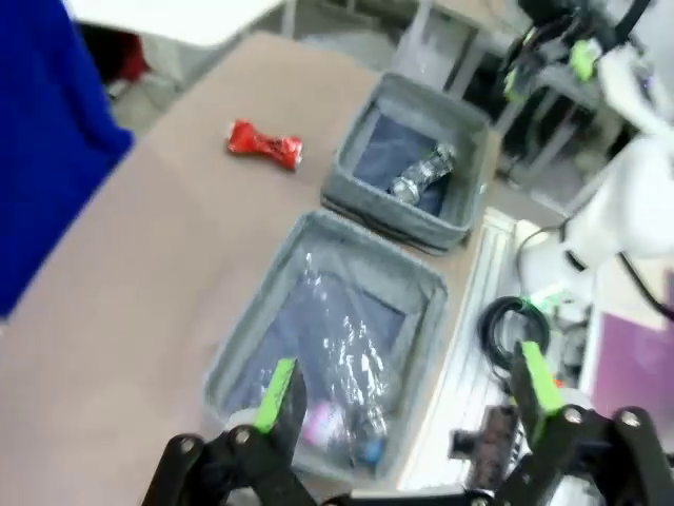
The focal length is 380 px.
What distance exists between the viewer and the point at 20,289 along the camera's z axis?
17.34 inches

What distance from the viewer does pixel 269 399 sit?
0.386 feet

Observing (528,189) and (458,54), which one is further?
(528,189)

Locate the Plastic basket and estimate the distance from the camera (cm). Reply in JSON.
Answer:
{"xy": [258, 306], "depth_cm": 45.8}

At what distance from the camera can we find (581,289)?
2.264 ft

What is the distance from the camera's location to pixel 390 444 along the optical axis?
1.282 feet

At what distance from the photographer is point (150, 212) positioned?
0.530m

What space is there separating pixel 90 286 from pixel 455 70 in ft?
5.582

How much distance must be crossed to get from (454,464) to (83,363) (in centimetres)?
61.4

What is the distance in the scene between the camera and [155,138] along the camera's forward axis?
59.0 centimetres

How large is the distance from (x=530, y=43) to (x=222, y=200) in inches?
18.78

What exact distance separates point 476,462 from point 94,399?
57.3 centimetres

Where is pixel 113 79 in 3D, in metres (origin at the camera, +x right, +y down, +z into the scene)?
(-1.255, -1.004, 1.721)

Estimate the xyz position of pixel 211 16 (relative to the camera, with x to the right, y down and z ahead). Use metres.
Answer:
(-0.320, -0.615, 0.798)

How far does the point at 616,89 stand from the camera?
1.222 m

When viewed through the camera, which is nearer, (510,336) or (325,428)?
(325,428)

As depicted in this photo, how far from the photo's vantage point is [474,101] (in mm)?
1708

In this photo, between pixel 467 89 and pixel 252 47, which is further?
pixel 467 89
